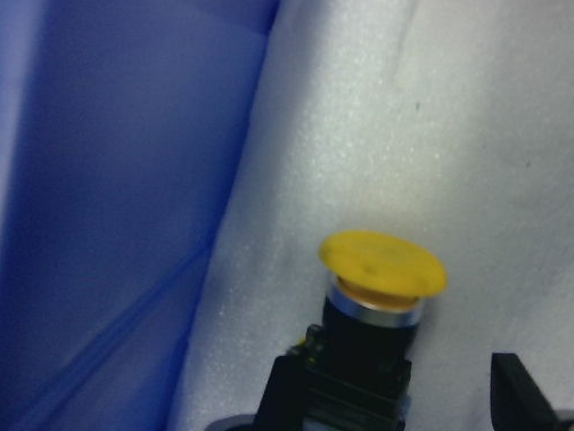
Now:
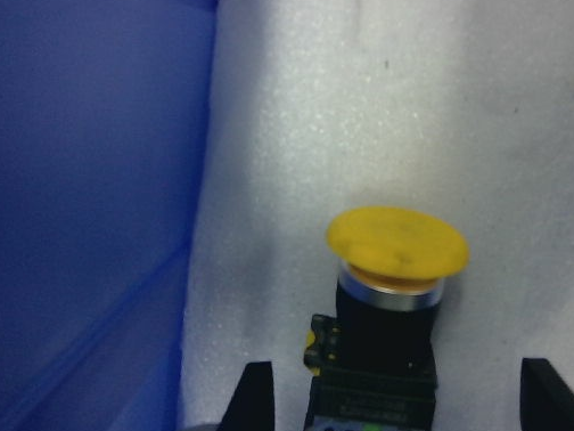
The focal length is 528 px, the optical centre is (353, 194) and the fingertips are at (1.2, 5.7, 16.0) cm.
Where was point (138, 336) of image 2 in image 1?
[160, 326]
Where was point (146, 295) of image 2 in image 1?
[173, 289]
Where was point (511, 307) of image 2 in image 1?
[499, 342]
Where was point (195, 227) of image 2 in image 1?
[220, 230]
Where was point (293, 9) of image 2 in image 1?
[339, 44]
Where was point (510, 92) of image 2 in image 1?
[525, 147]
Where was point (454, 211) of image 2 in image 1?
[460, 248]
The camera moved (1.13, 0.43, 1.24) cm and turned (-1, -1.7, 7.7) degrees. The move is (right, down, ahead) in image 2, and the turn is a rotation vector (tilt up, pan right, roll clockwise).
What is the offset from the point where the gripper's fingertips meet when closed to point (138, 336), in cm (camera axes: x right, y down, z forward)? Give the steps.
Same point in image 1: (160, 326)
Lens distortion: small
Without the rotation = (160, 326) rotated by (1, 1.7, -7.7) degrees = (197, 338)
Shift in x = 197 - 138 = 59 px
Pixels from centre = 197 - 353 = -156 px
Depth = (focal length × move right - pixels from centre × move ahead) / shift = (528 × 1.13 - (-156) × 1.24) / 59 = (596.64 - (-193.44)) / 59 = 790.08 / 59 = 13.4 cm
Right of the camera = (x - centre x) × depth / focal length = (138 - 353) × 13.4 / 528 = -5.5 cm
Down from the camera = (y - centre y) × depth / focal length = (336 - 194) × 13.4 / 528 = 3.6 cm
Offset = (right, down, depth) - fingertips = (-5.5, 3.6, 13.4) - (1.2, 5.7, 16.0) = (-6.7, -2.1, -2.6) cm
Is that point where the fingertips would close? no
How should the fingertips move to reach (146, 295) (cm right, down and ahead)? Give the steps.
Same point in image 1: (173, 289)
Lens distortion: small
Without the rotation = (173, 289) rotated by (1, 1.7, -7.7) degrees = (204, 301)
Shift in x = 204 - 146 = 58 px
Pixels from centre = 204 - 353 = -149 px
Depth = (focal length × move right - pixels from centre × move ahead) / shift = (528 × 1.13 - (-149) × 1.24) / 58 = (596.64 - (-184.76)) / 58 = 781.4 / 58 = 13.5 cm
Right of the camera = (x - centre x) × depth / focal length = (146 - 353) × 13.5 / 528 = -5.3 cm
Down from the camera = (y - centre y) × depth / focal length = (295 - 194) × 13.5 / 528 = 2.6 cm
Offset = (right, down, depth) - fingertips = (-5.3, 2.6, 13.5) - (1.2, 5.7, 16.0) = (-6.5, -3.1, -2.5) cm
Is that point where the fingertips would close? no
